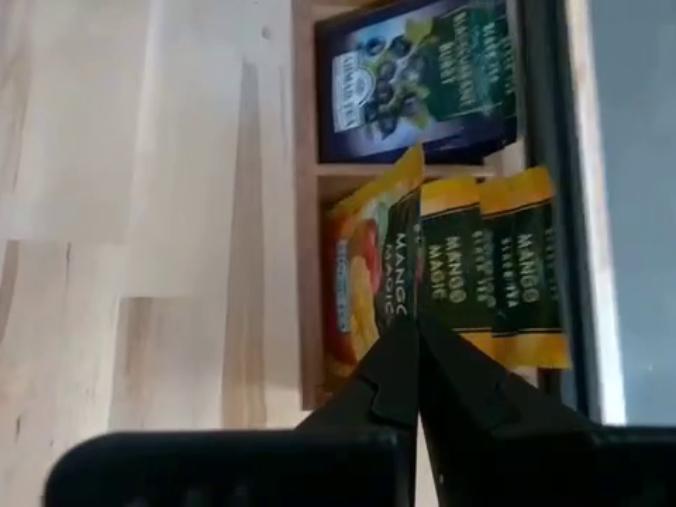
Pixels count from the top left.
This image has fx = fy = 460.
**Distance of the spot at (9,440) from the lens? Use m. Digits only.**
0.184

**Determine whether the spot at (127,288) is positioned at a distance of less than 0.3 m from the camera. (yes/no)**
yes

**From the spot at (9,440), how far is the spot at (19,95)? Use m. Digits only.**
0.143

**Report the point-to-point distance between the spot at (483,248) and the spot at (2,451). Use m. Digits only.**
0.195

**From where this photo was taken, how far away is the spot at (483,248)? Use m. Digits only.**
0.147

